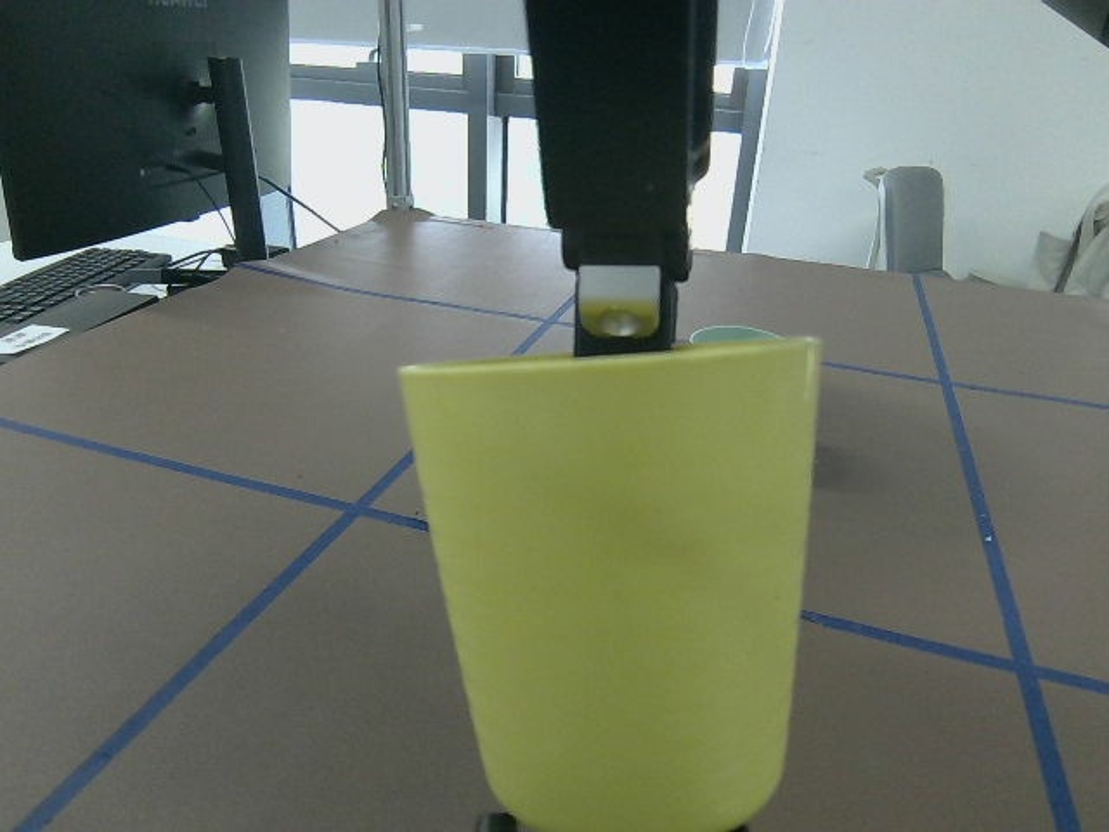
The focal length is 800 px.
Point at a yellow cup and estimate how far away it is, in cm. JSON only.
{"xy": [617, 498], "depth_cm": 12.5}
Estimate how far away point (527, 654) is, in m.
0.141
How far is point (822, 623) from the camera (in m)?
0.455
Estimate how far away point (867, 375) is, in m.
0.782
